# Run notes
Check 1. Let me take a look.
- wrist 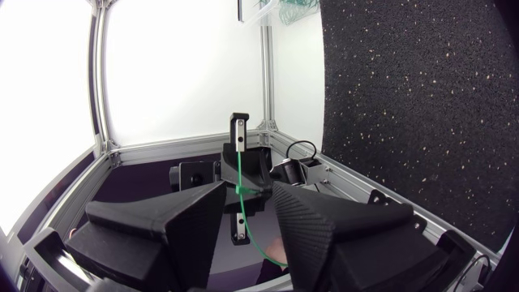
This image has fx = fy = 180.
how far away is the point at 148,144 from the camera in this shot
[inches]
27.2
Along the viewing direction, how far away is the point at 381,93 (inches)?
12.2
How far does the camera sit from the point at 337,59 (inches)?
16.1
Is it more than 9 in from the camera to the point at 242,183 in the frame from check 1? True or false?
false
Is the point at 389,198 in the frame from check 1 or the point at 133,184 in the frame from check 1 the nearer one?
point at 389,198 in the frame from check 1
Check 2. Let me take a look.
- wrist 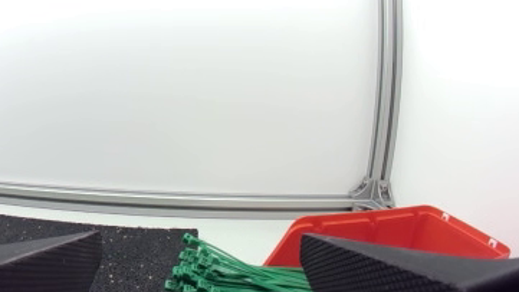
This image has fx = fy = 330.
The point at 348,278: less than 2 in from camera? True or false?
false
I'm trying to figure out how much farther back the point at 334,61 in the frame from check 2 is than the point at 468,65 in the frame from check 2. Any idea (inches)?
8.2
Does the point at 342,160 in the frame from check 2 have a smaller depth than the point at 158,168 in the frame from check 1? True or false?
true
